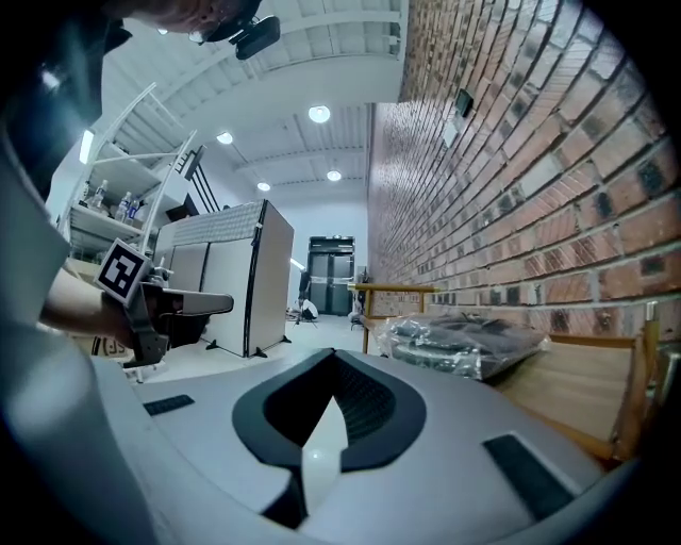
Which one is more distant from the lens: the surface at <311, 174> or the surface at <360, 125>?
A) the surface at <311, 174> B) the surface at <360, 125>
A

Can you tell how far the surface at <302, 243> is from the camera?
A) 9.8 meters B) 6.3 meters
B

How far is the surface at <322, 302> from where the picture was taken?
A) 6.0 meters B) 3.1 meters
A

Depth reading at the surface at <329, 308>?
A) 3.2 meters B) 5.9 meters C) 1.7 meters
B

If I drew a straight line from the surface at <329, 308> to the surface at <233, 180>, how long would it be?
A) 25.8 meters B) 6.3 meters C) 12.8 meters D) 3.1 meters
B

